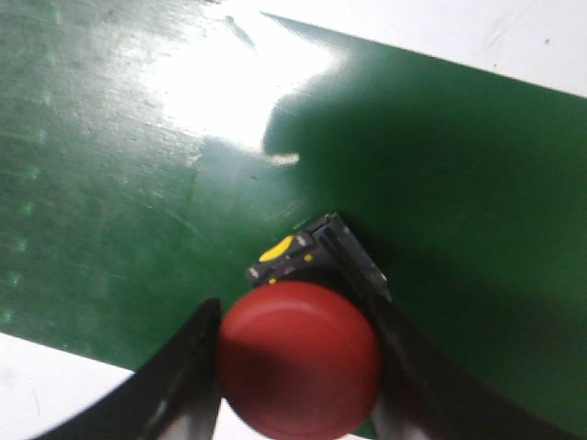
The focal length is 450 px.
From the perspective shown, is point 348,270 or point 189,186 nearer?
point 348,270

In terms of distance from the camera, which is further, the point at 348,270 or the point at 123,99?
the point at 123,99

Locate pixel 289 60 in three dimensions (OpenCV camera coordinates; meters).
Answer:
(0.000, -0.053, 0.161)

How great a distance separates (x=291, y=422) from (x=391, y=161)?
0.101 m

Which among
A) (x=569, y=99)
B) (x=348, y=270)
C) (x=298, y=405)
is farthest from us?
(x=569, y=99)

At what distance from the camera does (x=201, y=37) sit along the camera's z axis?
16.2 centimetres

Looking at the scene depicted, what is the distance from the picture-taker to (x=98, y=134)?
0.169 metres

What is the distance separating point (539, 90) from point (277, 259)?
0.358 feet

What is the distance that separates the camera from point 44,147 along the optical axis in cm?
17.1

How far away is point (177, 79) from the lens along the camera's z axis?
164 mm

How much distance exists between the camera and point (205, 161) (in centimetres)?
16.8

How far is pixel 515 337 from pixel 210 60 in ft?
0.501

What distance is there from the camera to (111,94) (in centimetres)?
16.7

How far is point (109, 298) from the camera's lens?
17.9cm

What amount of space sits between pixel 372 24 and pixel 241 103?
9.9 centimetres

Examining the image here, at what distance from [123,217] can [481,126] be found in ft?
0.445

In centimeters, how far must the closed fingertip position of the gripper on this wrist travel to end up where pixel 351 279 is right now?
2.1

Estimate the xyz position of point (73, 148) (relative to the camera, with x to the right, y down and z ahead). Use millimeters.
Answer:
(-81, -23, 170)

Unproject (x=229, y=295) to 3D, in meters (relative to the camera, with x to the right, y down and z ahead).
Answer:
(-0.024, 0.034, 0.175)

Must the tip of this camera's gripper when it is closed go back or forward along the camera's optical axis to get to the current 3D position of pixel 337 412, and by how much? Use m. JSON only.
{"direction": "back", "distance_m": 0.026}

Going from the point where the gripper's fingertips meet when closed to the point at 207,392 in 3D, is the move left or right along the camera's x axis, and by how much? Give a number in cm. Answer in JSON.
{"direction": "left", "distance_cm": 2.0}

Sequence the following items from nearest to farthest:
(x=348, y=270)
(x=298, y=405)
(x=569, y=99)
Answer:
1. (x=298, y=405)
2. (x=348, y=270)
3. (x=569, y=99)

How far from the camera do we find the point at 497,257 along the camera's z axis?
0.167 m

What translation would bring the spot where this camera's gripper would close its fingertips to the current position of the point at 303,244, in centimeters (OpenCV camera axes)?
(0.1, -2.2, 1.6)

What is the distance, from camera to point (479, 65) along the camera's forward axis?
0.737 ft

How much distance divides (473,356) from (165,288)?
0.121 metres
